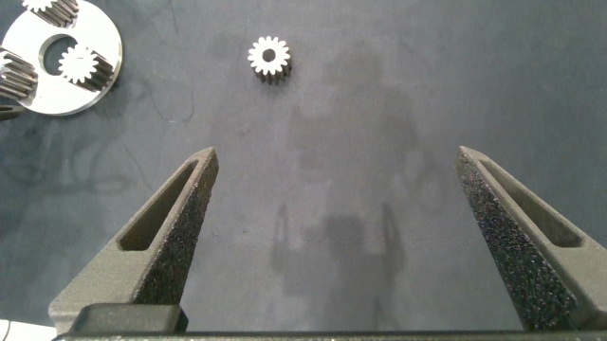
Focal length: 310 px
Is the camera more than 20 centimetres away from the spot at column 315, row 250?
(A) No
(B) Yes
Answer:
(B) Yes
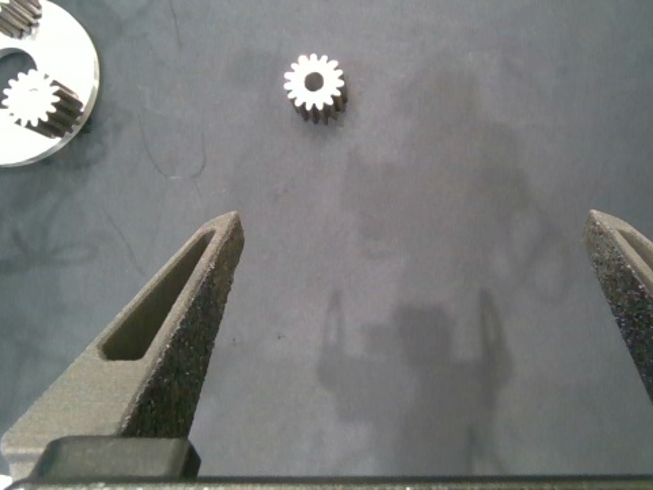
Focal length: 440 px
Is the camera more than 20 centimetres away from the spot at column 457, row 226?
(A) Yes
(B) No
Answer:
(A) Yes
